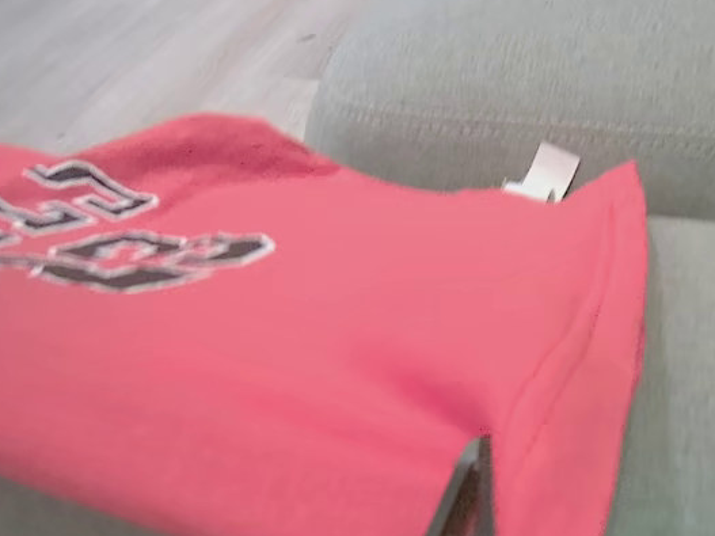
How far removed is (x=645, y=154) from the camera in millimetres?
374

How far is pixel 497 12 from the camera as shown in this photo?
1.493 ft

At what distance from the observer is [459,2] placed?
0.477m

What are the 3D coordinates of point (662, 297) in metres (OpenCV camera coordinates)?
(0.106, 0.008, 0.222)

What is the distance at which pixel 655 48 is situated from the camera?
1.295ft

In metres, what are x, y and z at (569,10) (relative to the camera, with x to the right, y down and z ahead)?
(0.133, -0.161, 0.437)

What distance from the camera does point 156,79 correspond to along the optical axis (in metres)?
1.354

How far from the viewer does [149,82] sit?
135.1cm

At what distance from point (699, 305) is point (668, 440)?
65 mm

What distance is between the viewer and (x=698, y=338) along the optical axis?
0.671 ft

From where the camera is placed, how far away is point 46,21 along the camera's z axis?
5.418ft

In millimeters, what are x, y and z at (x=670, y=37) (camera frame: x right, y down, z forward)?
(184, -138, 397)

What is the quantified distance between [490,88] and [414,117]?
49 millimetres

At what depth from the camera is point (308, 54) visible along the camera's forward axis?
1320 mm
